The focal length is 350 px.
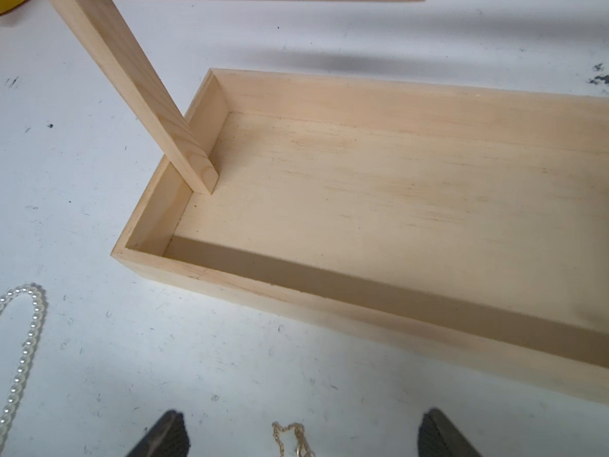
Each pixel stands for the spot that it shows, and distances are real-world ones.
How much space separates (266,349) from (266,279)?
0.129 feet

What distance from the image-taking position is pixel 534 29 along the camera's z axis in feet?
0.93

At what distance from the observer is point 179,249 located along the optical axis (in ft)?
0.78

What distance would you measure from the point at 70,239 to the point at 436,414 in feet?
0.89

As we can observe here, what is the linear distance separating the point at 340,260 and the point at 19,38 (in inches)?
18.05

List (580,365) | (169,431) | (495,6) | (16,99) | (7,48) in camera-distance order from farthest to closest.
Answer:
(7,48) → (16,99) → (495,6) → (580,365) → (169,431)

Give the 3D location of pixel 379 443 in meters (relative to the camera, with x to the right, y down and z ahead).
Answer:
(0.037, 0.100, 0.173)

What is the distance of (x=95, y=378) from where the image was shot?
0.21m

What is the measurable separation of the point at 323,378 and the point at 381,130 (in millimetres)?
165

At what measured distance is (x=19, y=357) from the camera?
22.2 cm

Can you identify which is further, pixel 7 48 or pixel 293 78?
pixel 7 48

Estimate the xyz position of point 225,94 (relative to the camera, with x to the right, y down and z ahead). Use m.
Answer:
(-0.063, -0.099, 0.273)

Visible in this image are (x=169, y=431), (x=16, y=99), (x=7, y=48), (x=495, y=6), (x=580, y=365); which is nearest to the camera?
(x=169, y=431)

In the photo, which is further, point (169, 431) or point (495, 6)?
point (495, 6)

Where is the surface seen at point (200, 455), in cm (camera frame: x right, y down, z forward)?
(-5.5, 11.1, 18.2)

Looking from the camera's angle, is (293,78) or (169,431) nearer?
(169,431)

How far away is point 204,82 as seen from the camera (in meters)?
0.26

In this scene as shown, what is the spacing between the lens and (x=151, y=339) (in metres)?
0.21

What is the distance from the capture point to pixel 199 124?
251 mm

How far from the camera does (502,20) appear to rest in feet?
0.96

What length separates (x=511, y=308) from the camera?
0.622ft

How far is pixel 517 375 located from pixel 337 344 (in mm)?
91

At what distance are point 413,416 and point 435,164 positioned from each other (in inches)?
5.77
